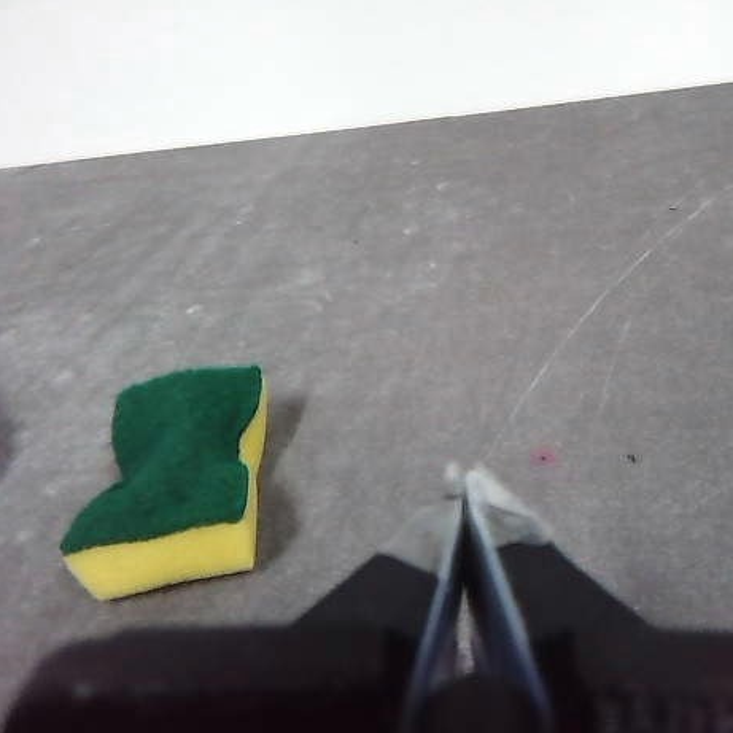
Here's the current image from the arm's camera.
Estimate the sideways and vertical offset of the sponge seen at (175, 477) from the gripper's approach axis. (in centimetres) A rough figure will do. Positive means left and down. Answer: +11, +7
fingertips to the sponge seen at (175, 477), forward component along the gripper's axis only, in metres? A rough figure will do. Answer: 0.13
